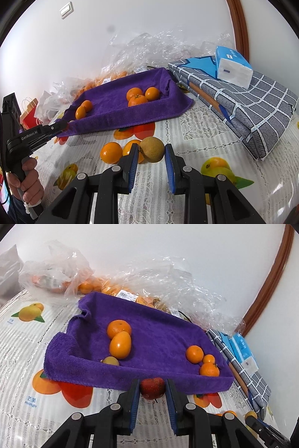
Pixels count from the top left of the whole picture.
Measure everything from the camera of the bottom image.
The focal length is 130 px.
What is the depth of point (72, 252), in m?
0.16
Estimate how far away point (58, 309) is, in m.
0.21
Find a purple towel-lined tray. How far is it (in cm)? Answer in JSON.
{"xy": [157, 352], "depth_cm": 25.0}
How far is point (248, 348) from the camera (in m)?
0.36
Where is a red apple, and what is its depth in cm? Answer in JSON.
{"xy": [152, 388], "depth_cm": 11.1}
